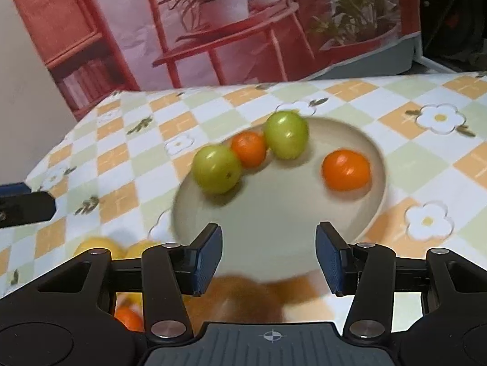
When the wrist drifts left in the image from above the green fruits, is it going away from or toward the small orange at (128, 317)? toward
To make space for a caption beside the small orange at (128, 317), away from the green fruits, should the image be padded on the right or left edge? left
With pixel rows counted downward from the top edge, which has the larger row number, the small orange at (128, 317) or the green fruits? the small orange
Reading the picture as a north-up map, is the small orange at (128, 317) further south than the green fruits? yes
